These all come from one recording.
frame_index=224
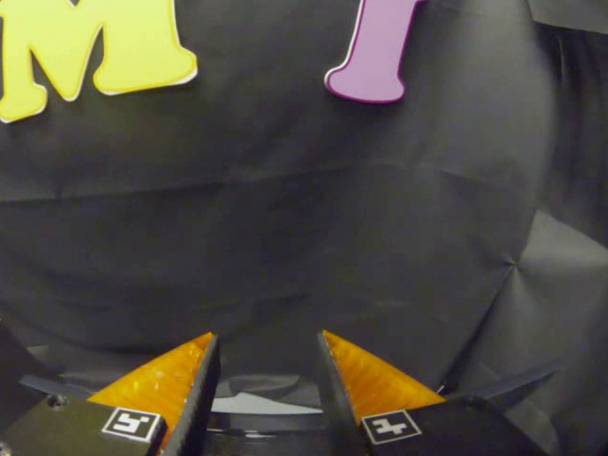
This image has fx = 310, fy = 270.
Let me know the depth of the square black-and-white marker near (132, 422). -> 58 millimeters
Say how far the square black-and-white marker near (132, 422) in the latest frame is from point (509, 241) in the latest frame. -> 590 millimeters
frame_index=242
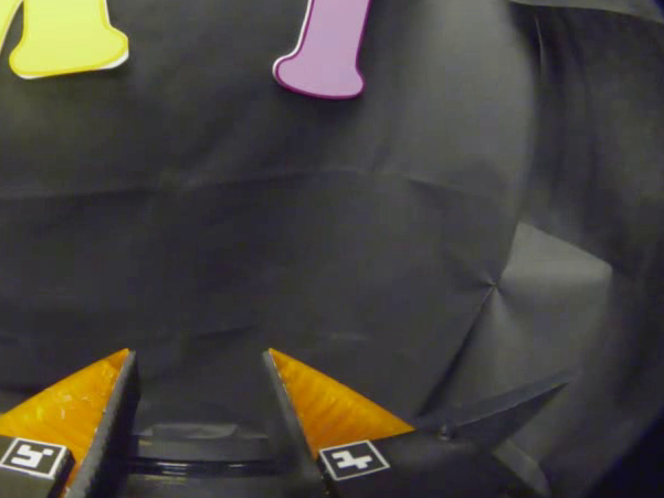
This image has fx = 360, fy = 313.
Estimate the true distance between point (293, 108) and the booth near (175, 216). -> 215 millimeters
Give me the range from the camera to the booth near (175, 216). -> 411 millimeters
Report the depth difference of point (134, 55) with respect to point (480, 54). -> -121 millimeters
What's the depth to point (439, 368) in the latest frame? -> 629 millimeters
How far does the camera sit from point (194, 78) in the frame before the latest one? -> 323 millimeters
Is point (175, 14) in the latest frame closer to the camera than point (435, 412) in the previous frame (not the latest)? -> Nope
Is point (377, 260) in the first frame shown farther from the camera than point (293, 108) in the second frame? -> Yep
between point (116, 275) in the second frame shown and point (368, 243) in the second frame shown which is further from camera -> Point (368, 243) in the second frame shown
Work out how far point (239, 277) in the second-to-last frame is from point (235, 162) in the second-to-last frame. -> 237 millimeters
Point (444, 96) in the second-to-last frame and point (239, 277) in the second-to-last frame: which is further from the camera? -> Point (239, 277) in the second-to-last frame
